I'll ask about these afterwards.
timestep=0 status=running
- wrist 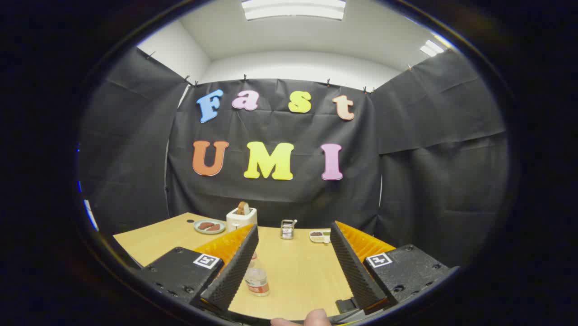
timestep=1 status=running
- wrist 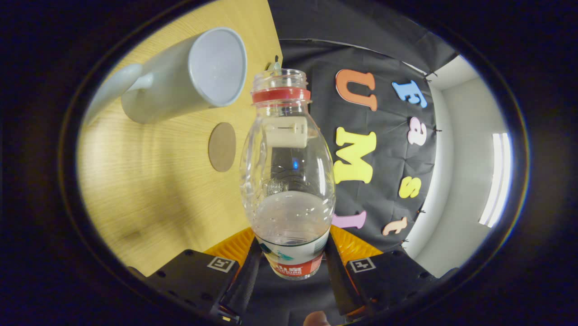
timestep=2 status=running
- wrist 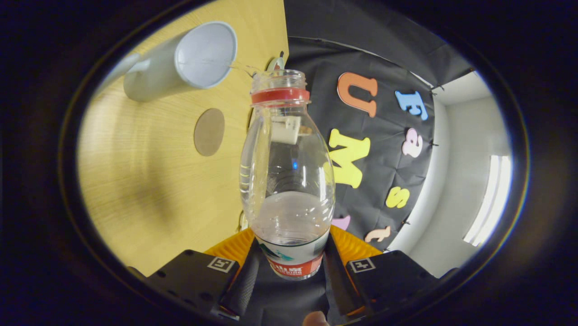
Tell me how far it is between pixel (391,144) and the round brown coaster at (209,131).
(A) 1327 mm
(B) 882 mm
(B)
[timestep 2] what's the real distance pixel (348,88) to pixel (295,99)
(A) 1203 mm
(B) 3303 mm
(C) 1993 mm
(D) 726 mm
(D)
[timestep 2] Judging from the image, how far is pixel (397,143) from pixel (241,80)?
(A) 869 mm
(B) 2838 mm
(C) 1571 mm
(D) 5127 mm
(A)
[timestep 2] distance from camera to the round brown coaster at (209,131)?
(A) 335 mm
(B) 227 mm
(B)
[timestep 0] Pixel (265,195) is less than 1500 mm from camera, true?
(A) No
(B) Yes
(B)
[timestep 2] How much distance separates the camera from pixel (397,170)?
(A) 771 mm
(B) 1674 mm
(A)
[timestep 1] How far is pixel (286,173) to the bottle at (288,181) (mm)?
5 mm
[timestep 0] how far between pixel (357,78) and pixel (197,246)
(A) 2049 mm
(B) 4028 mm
(A)
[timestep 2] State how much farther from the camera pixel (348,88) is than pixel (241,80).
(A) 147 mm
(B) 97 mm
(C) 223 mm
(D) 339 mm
(D)
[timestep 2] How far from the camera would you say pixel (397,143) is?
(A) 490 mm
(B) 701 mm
(B)
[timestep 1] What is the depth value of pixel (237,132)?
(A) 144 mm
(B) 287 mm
(B)
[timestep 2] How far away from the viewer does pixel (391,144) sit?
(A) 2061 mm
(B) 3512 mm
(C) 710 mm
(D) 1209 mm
(C)
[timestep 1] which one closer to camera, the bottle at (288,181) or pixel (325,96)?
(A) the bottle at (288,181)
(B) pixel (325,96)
(A)
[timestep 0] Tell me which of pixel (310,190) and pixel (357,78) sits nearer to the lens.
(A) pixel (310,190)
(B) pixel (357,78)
(A)
